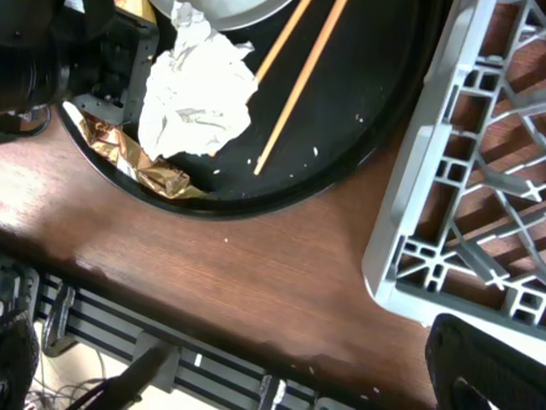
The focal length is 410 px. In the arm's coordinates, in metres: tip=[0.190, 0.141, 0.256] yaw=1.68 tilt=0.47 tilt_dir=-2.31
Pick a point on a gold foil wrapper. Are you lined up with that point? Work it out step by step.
Gold foil wrapper: at (156, 173)
Going straight down, the gripper lands at: (327, 201)
Gap right in the image ≈ -0.145 m
Gap up in the image ≈ 0.023 m
Image right, in the arm's axes = (cos(yaw), sin(yaw)) = (cos(1.68), sin(1.68)) = (-0.109, 0.994)
Image up, in the arm's axes = (-sin(yaw), cos(yaw)) = (-0.994, -0.109)
Move = gap right * image right + gap up * image up = -0.145 * (-0.109, 0.994) + 0.023 * (-0.994, -0.109) = (-0.007, -0.147) m
Goal = tip + move = (0.190, 0.141) + (-0.007, -0.147) = (0.183, -0.006) m
Distance to move = sqrt((-0.007)^2 + (-0.147)^2) = 0.147 m
Lined up (within 0.02 m)? 0.147 >= 0.02, so no
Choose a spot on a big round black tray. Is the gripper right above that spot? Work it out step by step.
Big round black tray: at (367, 80)
Going straight down, the gripper lands at: (327, 201)
Gap right in the image ≈ 0.030 m
Gap up in the image ≈ 0.100 m
Image right, in the arm's axes = (cos(yaw), sin(yaw)) = (cos(1.68), sin(1.68)) = (-0.109, 0.994)
Image up, in the arm's axes = (-sin(yaw), cos(yaw)) = (-0.994, -0.109)
Move = gap right * image right + gap up * image up = 0.030 * (-0.109, 0.994) + 0.100 * (-0.994, -0.109) = (-0.103, 0.019) m
Goal = tip + move = (0.190, 0.141) + (-0.103, 0.019) = (0.087, 0.160) m
Distance to move = sqrt((-0.103)^2 + 0.019^2) = 0.105 m
Lined up (within 0.02 m)? 0.105 >= 0.02, so no
